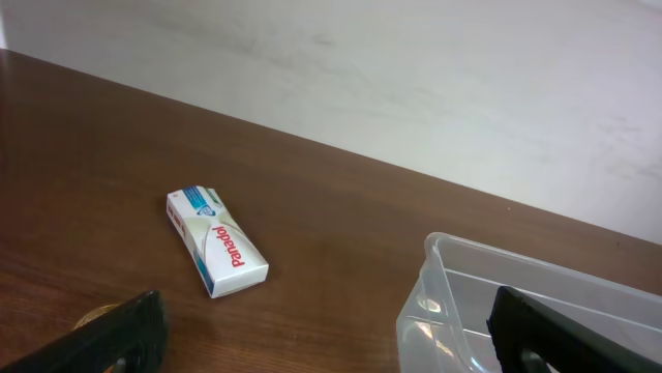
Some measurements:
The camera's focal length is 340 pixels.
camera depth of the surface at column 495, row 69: 0.552 m
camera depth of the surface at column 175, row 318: 0.255 m
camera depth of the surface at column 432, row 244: 0.268 m
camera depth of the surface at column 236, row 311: 0.277 m
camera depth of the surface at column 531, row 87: 0.564 m
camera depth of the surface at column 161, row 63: 0.563 m
